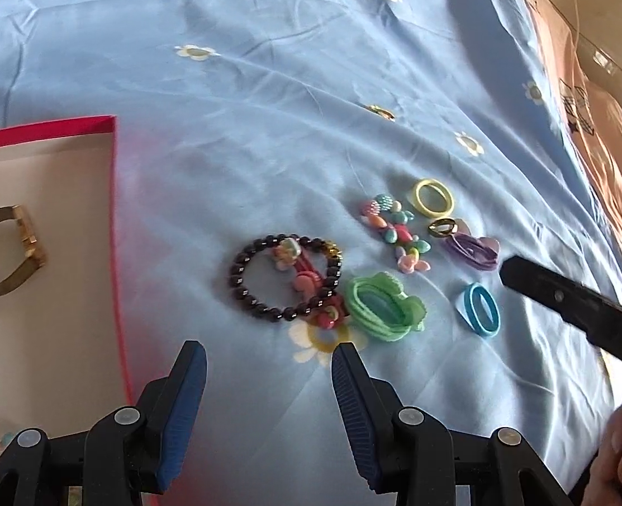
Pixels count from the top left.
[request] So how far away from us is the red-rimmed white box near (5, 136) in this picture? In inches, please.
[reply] 6.4 inches or so.
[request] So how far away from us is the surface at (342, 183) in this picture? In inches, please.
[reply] 10.2 inches or so.
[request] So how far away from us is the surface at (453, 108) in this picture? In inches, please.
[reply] 17.8 inches or so.
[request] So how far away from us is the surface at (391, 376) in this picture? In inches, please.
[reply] 7.2 inches or so.
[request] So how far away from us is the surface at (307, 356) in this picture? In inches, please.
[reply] 6.9 inches or so.
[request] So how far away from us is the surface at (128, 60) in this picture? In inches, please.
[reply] 10.5 inches or so.
